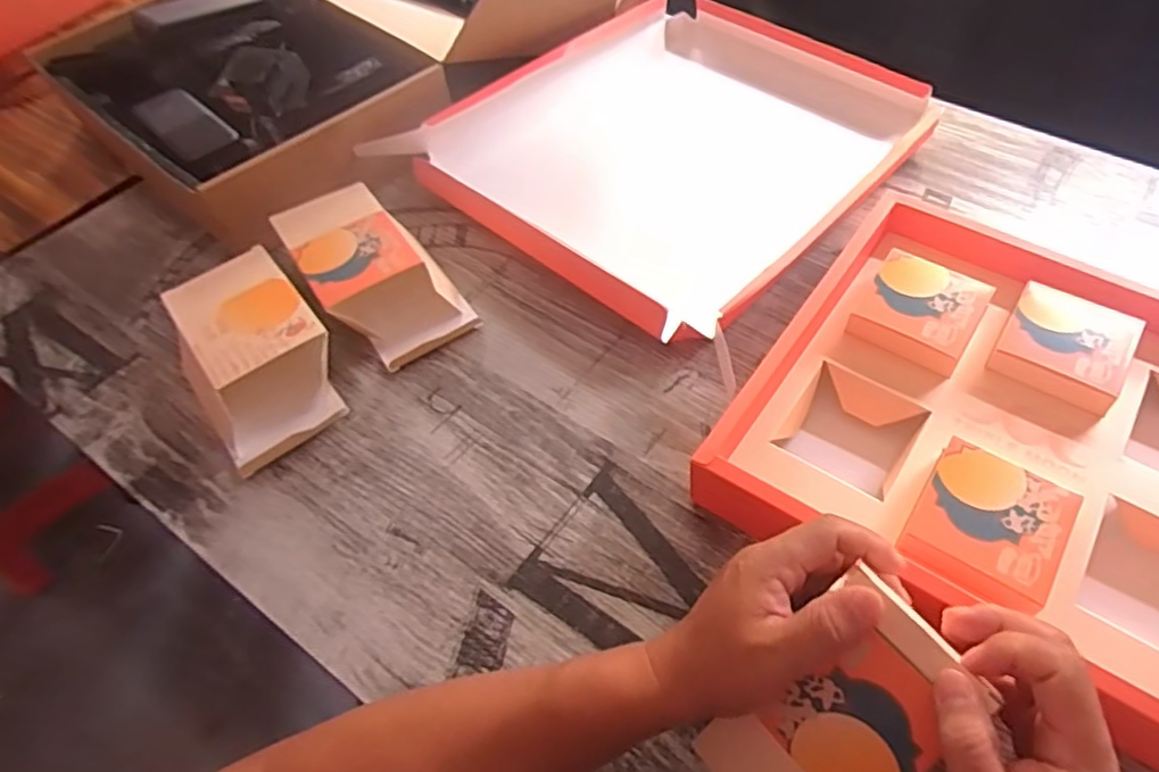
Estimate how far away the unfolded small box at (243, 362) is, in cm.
55.0
